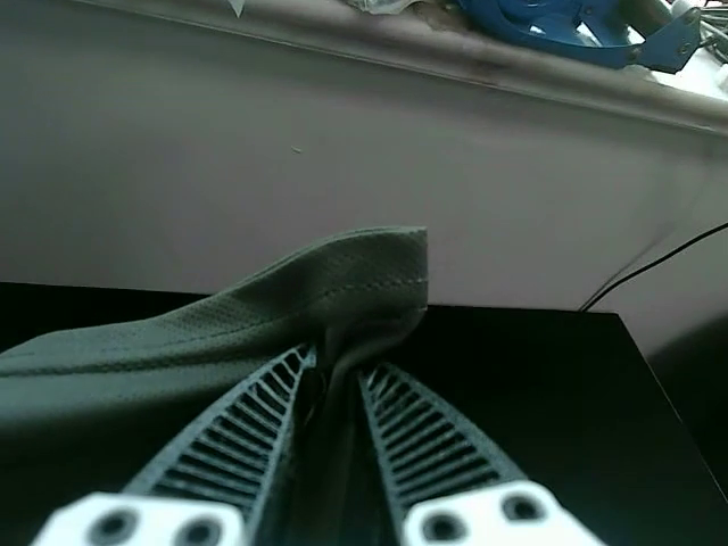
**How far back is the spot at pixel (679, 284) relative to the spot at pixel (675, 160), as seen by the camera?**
5.1 in

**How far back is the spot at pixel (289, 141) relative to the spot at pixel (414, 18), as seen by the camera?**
2.8 in

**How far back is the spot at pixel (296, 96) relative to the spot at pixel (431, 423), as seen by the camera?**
9.3 in

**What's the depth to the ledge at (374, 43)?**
11.6 in

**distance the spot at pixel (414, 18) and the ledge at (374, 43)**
1.0 in

